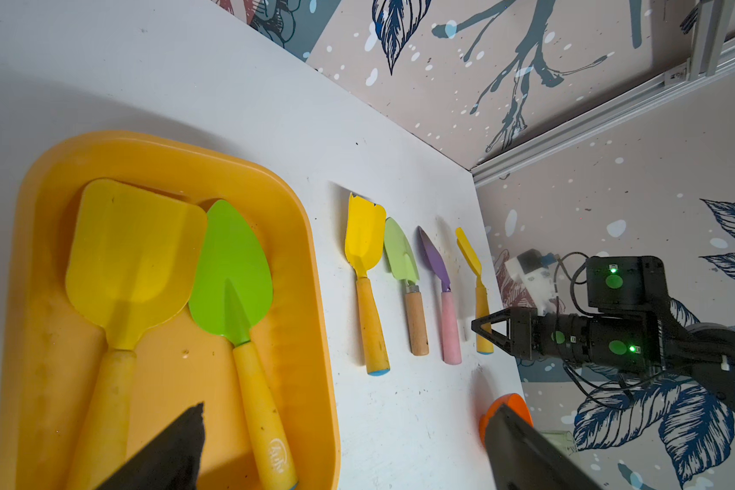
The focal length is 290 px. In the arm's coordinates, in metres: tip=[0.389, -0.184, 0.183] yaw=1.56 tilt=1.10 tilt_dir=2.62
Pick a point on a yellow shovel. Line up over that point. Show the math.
Yellow shovel: pixel (139, 232)
Where the gripper would land: (185, 404)
Error right in the picture ~ -0.057 m
Error up in the picture ~ 0.098 m
Picture right, in the arm's axes = (cos(yaw), sin(yaw)) = (cos(1.56), sin(1.56)) = (0.011, 1.000)
Picture up, in the arm's axes = (-sin(yaw), cos(yaw)) = (-1.000, 0.011)
Move = error right * picture right + error up * picture up = -0.057 * (0.011, 1.000) + 0.098 * (-1.000, 0.011) = (-0.099, -0.056) m
Goal = tip + move = (0.389, -0.184) + (-0.099, -0.056) = (0.290, -0.240) m
Length of the move = sqrt((-0.099)**2 + (-0.056)**2) = 0.114 m
Lined up before moving (within 0.02 m)? 0.114 >= 0.02, so no
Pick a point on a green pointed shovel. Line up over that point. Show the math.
Green pointed shovel: pixel (231, 297)
Where the gripper would land: (185, 404)
Error right in the picture ~ 0.014 m
Error up in the picture ~ 0.073 m
Picture right, in the arm's axes = (cos(yaw), sin(yaw)) = (cos(1.56), sin(1.56)) = (0.011, 1.000)
Picture up, in the arm's axes = (-sin(yaw), cos(yaw)) = (-1.000, 0.011)
Move = error right * picture right + error up * picture up = 0.014 * (0.011, 1.000) + 0.073 * (-1.000, 0.011) = (-0.073, 0.015) m
Goal = tip + move = (0.389, -0.184) + (-0.073, 0.015) = (0.316, -0.169) m
Length of the move = sqrt((-0.073)**2 + 0.015**2) = 0.075 m
Lined up before moving (within 0.02 m)? 0.075 >= 0.02, so no
